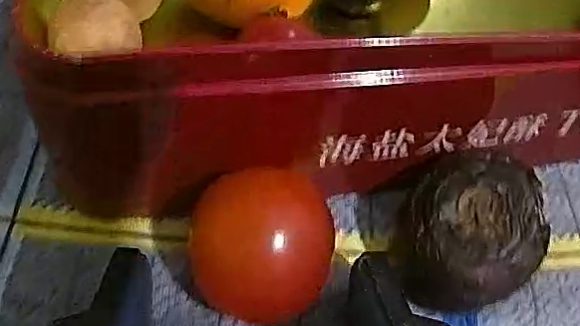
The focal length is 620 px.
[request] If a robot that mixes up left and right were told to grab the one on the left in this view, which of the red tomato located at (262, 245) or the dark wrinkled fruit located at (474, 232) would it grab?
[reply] the dark wrinkled fruit
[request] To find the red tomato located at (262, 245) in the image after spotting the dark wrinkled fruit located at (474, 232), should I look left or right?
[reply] left
